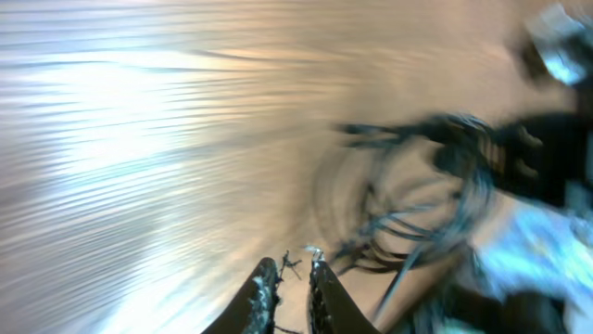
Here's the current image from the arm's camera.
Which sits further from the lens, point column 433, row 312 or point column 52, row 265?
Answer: Point column 433, row 312
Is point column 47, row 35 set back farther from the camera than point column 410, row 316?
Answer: No
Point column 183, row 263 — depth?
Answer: Around 230 mm
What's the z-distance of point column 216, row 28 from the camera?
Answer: Around 242 mm
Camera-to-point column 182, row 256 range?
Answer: Around 230 mm
